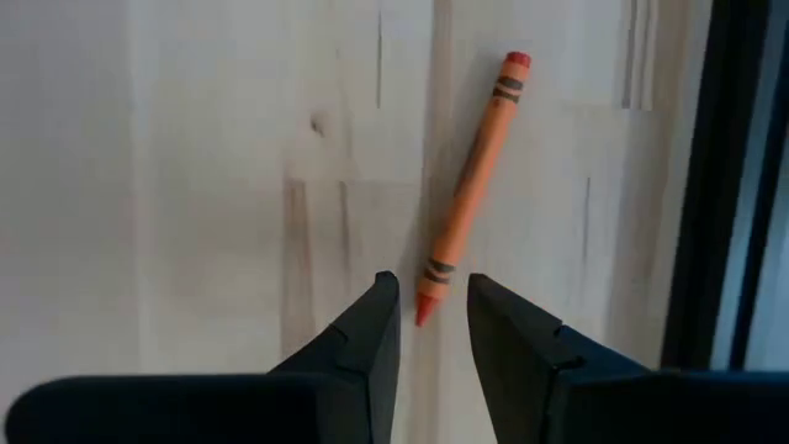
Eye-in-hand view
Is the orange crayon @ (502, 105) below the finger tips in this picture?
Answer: No.
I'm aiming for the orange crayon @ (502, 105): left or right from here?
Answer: The orange crayon @ (502, 105)? right.
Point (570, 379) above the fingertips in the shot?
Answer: No.
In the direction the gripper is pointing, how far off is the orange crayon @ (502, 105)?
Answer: Approximately 29 mm.
